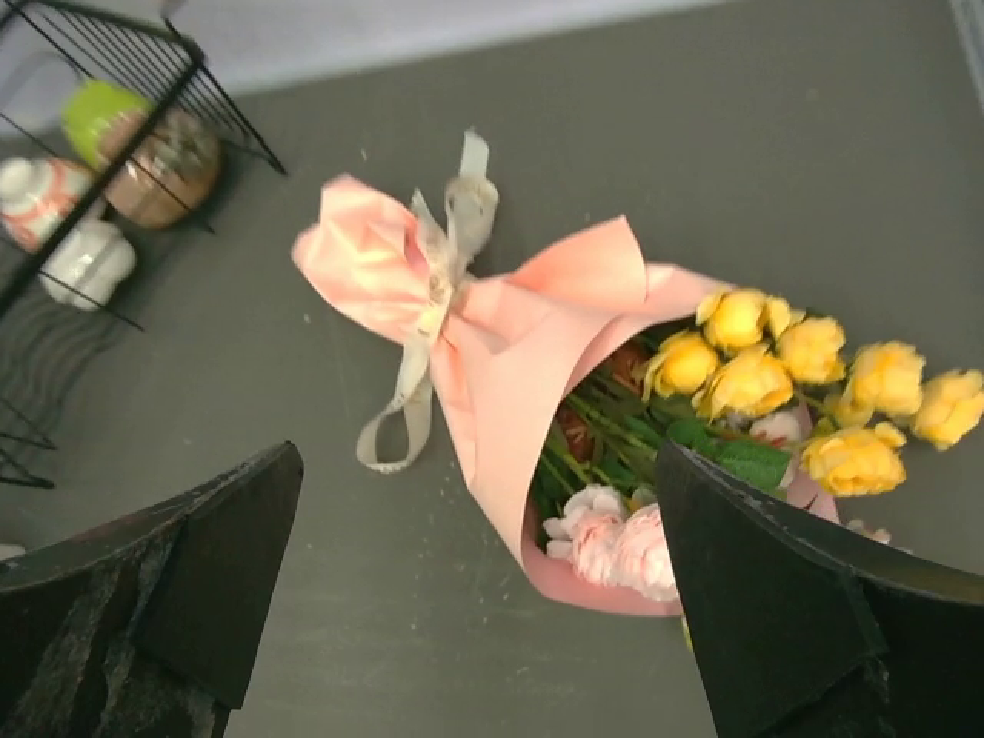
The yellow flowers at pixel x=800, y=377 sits 29 centimetres from the gripper's fingertips.
